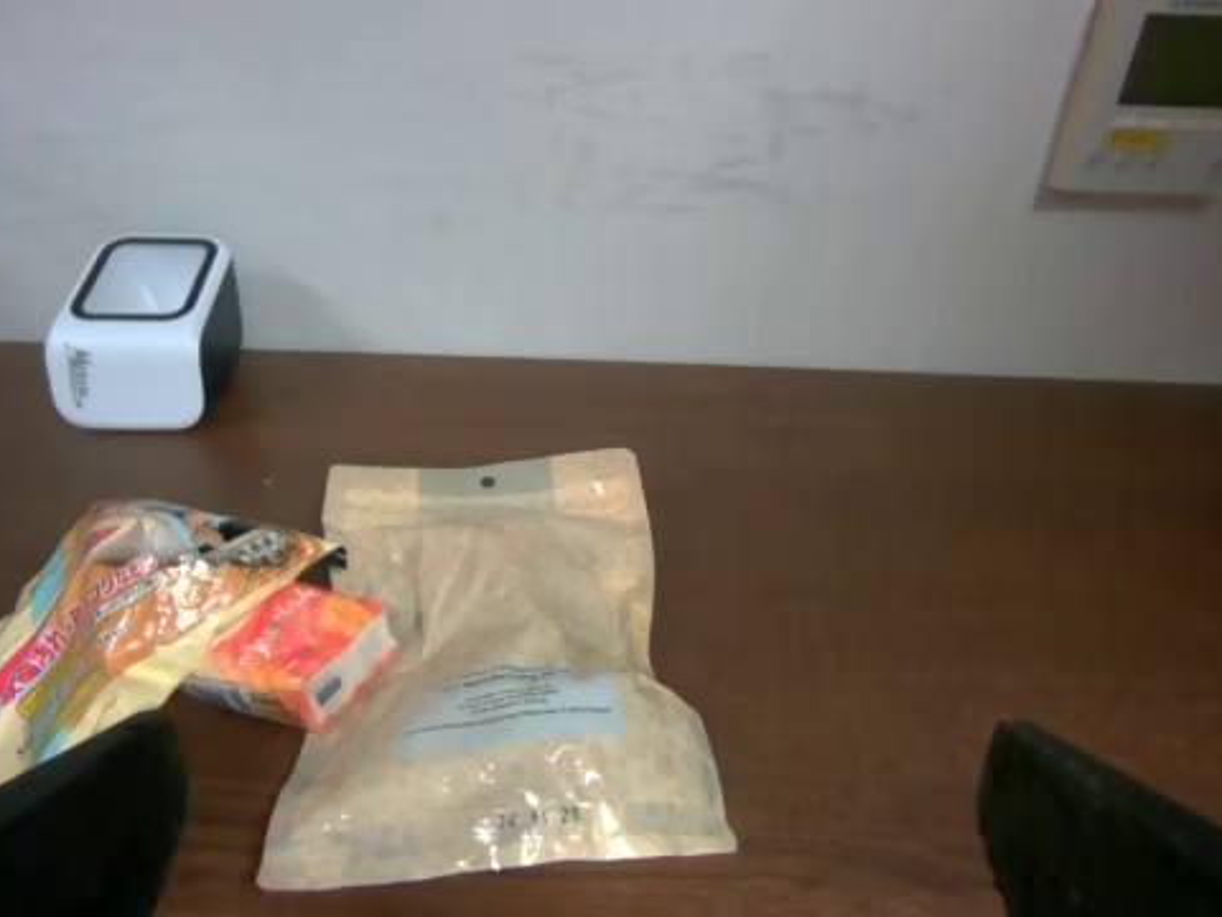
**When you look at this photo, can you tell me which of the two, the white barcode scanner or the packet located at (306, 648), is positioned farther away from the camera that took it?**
The white barcode scanner

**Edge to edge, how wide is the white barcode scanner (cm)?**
12 cm

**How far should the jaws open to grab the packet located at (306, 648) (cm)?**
6 cm

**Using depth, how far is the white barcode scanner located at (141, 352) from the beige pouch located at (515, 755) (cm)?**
36 cm

